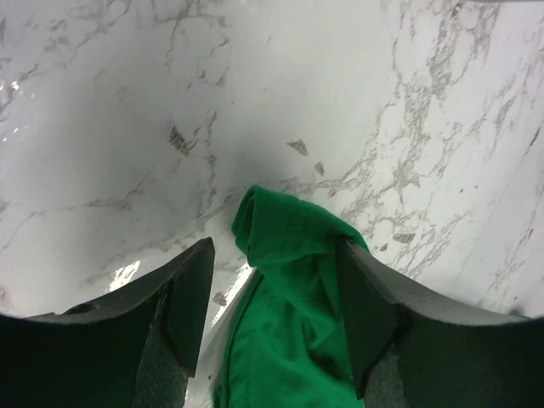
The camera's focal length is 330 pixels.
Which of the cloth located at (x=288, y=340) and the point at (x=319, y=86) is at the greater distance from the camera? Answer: The cloth located at (x=288, y=340)
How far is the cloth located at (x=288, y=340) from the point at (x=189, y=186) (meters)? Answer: 0.117 m
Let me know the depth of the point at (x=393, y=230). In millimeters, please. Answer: 241 mm
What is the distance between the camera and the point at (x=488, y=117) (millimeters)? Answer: 263 mm
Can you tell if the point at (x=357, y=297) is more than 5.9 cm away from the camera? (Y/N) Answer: Y
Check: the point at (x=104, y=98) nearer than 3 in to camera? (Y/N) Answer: N
